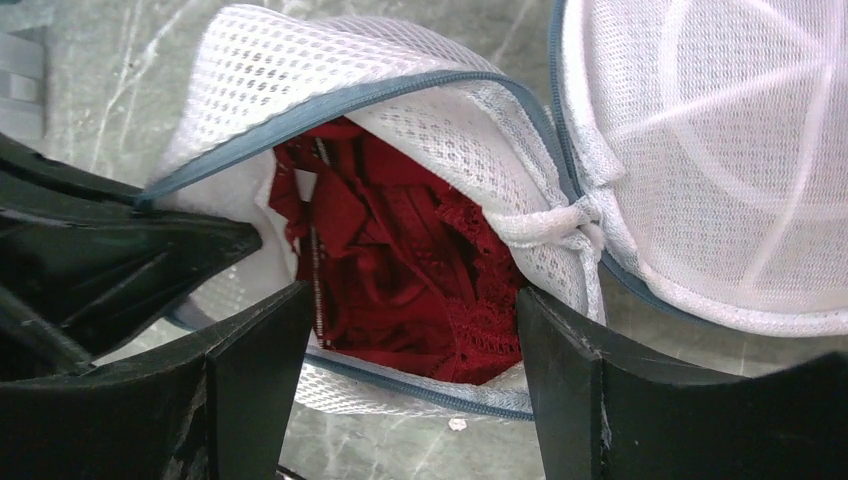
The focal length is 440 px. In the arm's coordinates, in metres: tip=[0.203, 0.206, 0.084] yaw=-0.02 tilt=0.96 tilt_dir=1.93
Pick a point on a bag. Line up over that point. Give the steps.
Bag: pixel (290, 72)
Spot straight below the gripper: (424, 290)
Offset right in the image ≈ -0.012 m
Offset up in the image ≈ 0.063 m
Image right, in the arm's axes = (cos(yaw), sin(yaw)) = (cos(-0.02), sin(-0.02)) = (1.000, -0.020)
Image up, in the arm's axes = (-sin(yaw), cos(yaw)) = (0.020, 1.000)
Move = offset right × image right + offset up × image up = -0.012 × (1.000, -0.020) + 0.063 × (0.020, 1.000) = (-0.011, 0.063) m
Goal = tip + move = (0.203, 0.206) + (-0.011, 0.063) = (0.192, 0.269) m
Length of the move = √((-0.011)² + 0.063²) = 0.064 m
Lined up already (within 0.02 m)? 0.064 ≥ 0.02, so no
